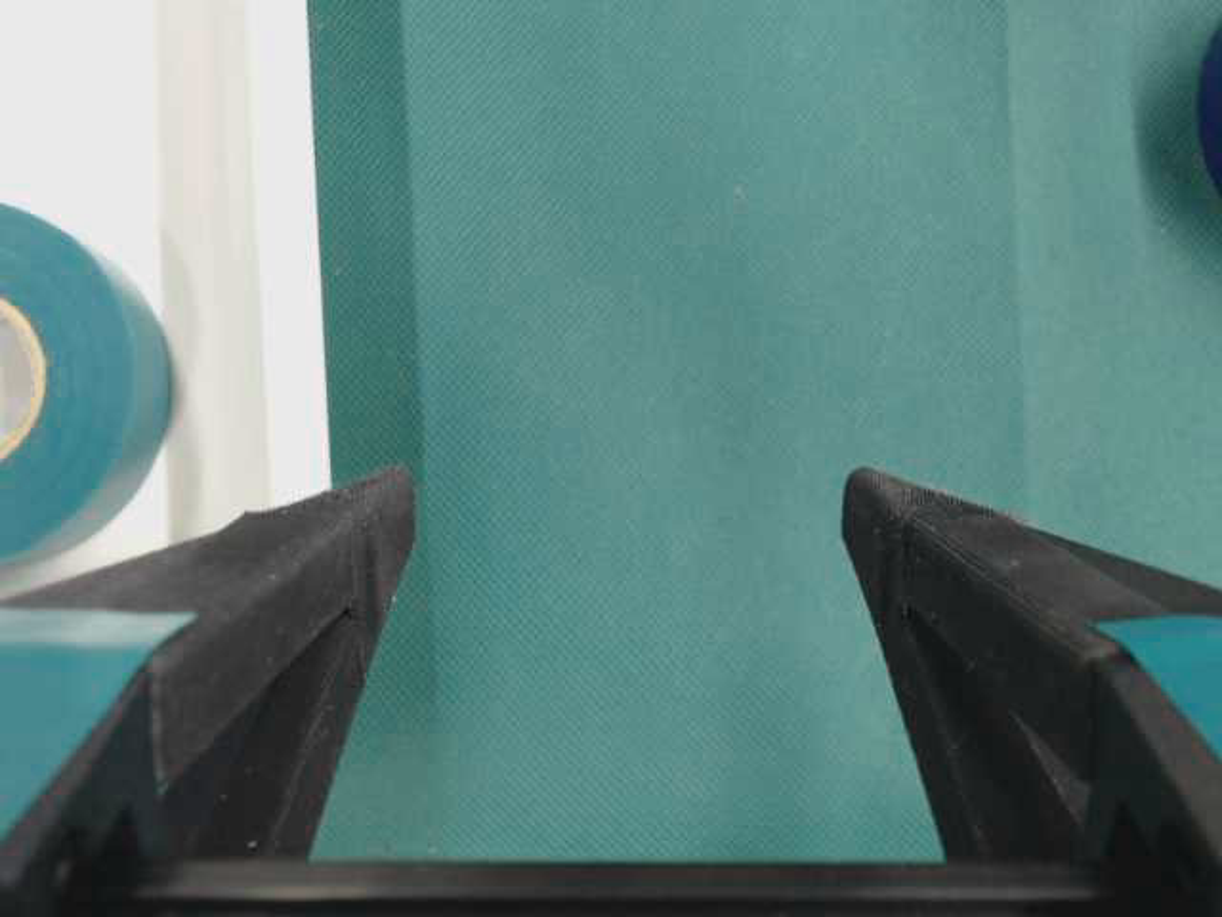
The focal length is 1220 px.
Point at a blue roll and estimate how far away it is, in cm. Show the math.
Position in the image: (79, 449)
Edges: (85, 249), (85, 537)
Apparent size = 537 - 249 = 288 px
Actual size ≈ 5.5 cm
Distance = focal length × actual size / apparent size = 1220 × 5.5 / 288 = 23.3 cm
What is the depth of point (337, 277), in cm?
24.5
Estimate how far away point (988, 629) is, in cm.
11.6
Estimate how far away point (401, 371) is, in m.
0.244
